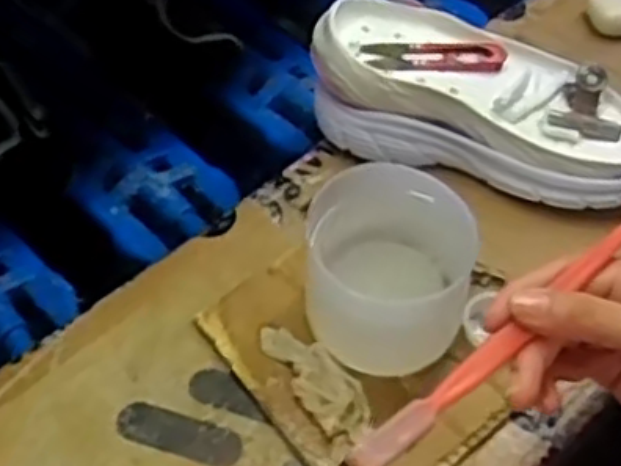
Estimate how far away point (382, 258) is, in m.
0.501
